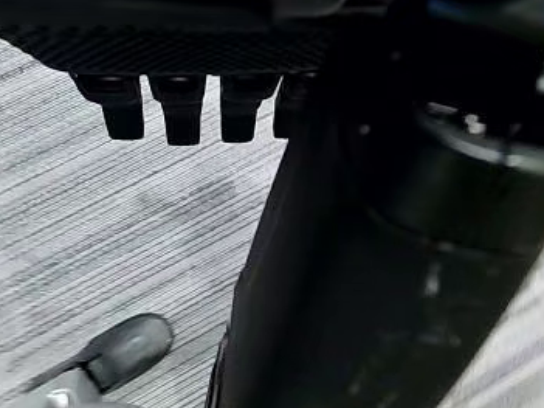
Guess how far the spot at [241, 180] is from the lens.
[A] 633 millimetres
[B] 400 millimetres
A
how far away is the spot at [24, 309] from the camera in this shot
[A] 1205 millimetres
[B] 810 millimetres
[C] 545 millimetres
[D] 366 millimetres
C
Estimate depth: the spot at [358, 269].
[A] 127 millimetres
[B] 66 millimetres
B
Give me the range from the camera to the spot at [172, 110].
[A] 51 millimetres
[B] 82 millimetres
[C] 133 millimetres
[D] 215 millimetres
C
